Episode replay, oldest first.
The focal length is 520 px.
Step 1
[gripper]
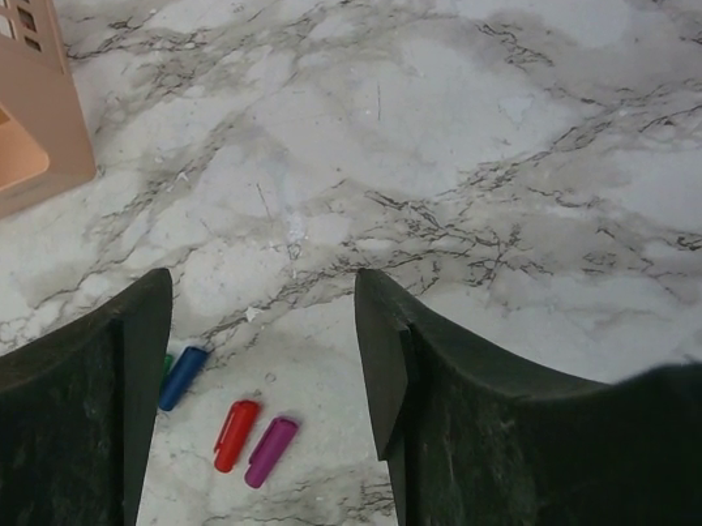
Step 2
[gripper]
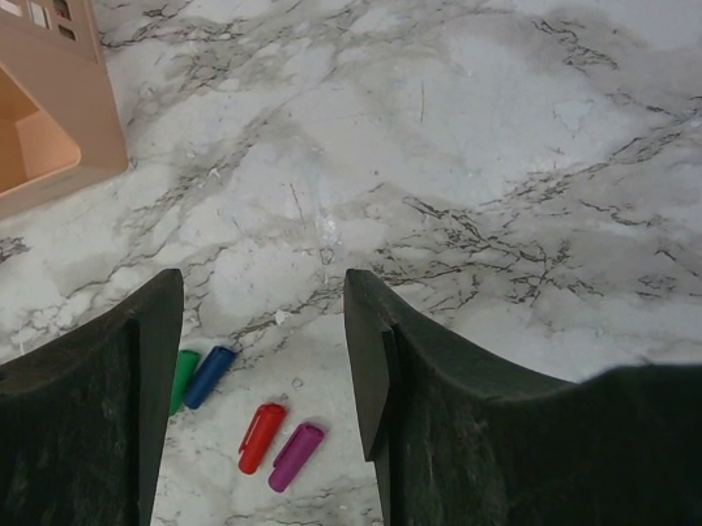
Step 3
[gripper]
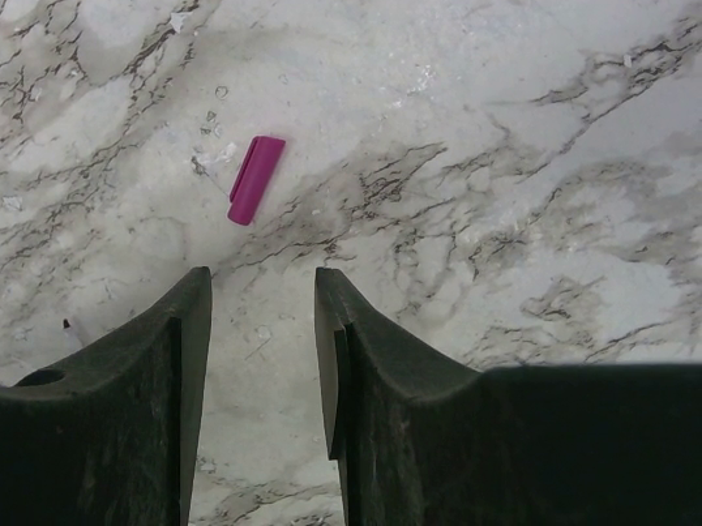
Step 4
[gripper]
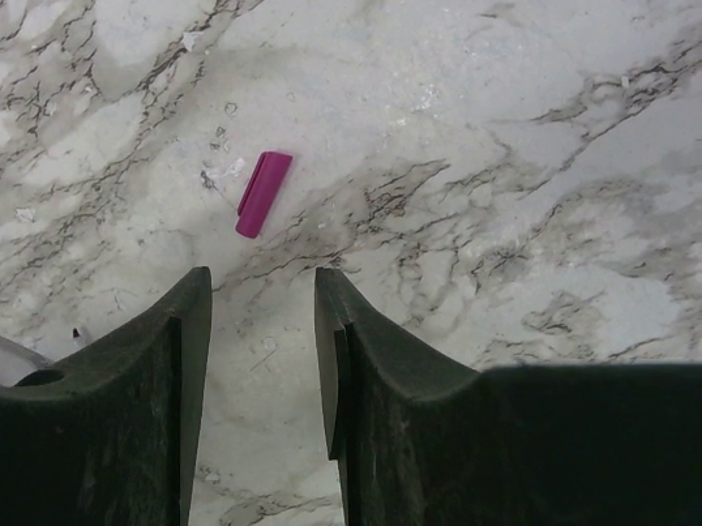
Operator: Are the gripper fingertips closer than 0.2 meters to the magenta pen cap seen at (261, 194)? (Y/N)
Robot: Y.
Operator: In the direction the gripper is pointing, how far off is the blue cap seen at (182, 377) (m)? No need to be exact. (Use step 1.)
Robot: ~0.03 meters.
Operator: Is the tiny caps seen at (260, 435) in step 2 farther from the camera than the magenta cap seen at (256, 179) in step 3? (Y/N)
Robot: Y.
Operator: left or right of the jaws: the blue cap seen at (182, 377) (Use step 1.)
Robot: Left.
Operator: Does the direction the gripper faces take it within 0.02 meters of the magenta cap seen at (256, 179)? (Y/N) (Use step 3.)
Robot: N.
